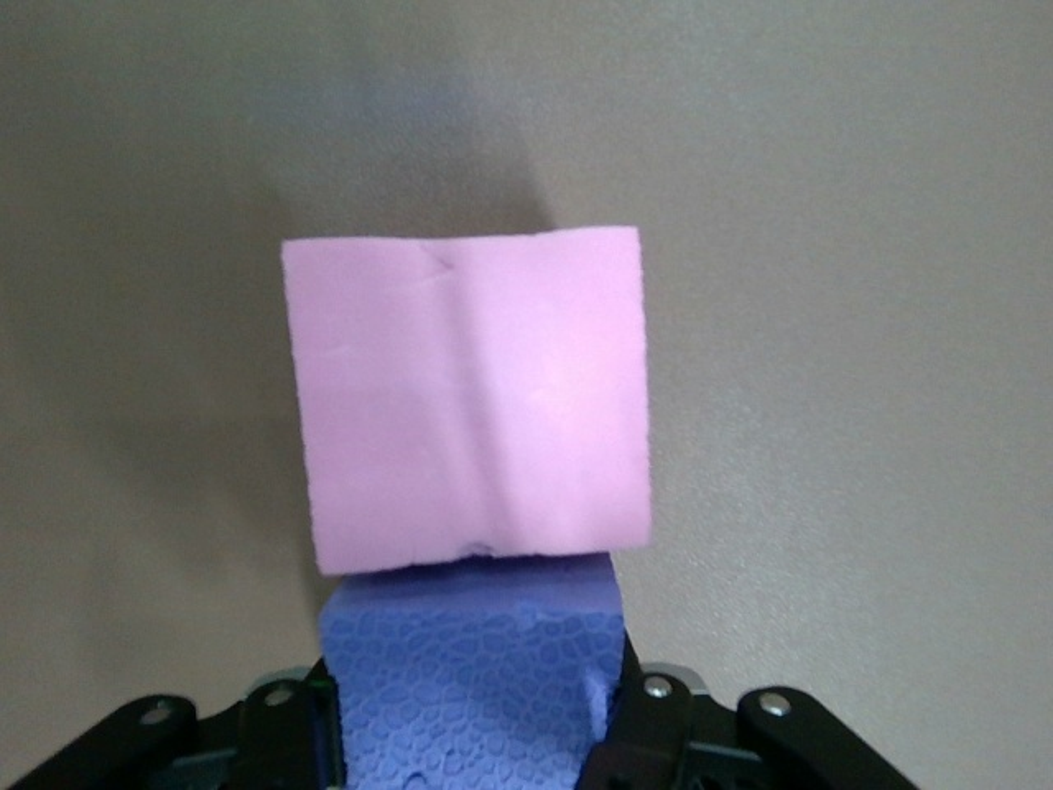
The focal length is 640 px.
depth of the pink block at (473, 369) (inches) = 4.5
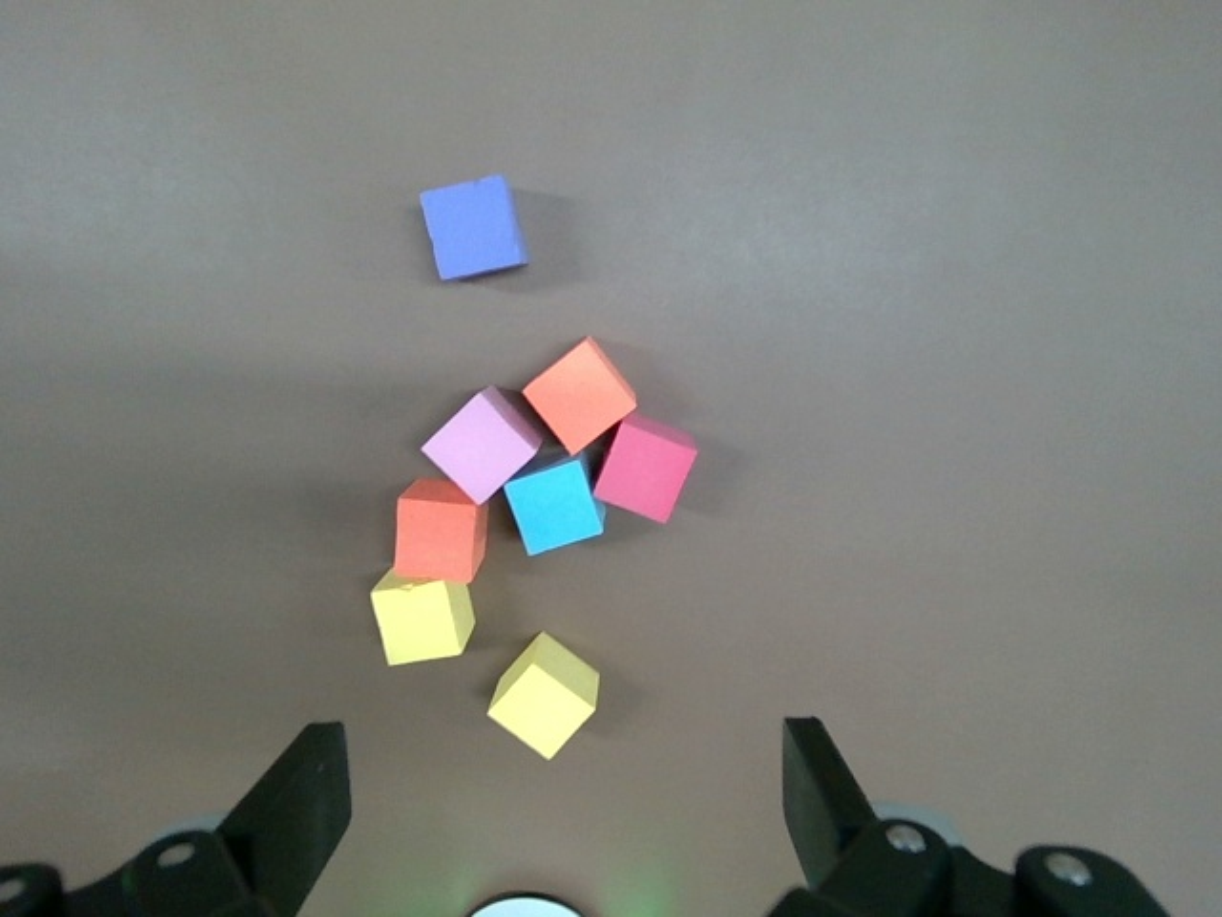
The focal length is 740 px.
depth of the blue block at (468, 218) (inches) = 19.7
